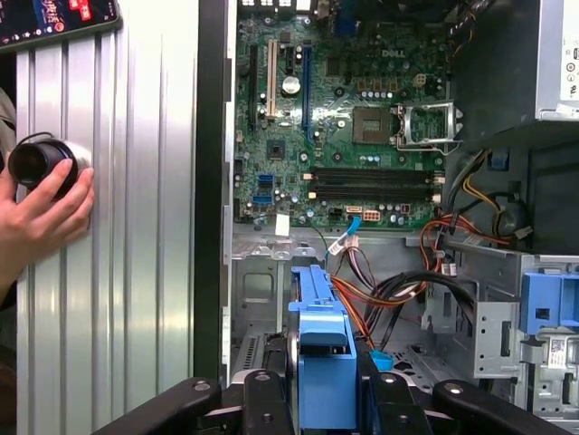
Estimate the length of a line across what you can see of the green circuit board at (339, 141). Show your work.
Actual size: about 22.2 cm
Endpoints: (336, 226), (343, 37)
Size in the image = sqrt((343 - 336)^2 + (226 - 37)^2) = 189 px
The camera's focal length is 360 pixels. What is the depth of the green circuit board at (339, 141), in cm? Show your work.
Distance = focal length * actual size / size in the image = 360 * 22.2 / 189 = 42.3 cm
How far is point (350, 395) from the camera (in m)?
0.128
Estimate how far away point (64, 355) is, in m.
0.443
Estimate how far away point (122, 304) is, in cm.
44.1
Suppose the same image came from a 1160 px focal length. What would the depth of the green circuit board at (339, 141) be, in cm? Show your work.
Distance = focal length * actual size / size in the image = 1160 * 22.2 / 189 = 136.3 cm
